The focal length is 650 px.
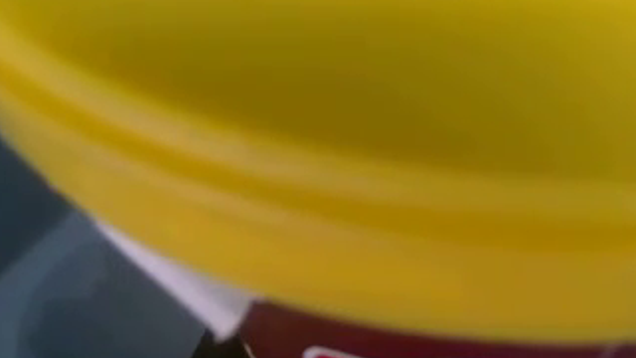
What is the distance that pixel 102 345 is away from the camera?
0.253m

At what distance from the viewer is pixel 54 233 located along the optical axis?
278mm

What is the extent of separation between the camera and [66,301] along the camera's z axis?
0.262 meters

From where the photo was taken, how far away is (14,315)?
25.7cm

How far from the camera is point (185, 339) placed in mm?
255
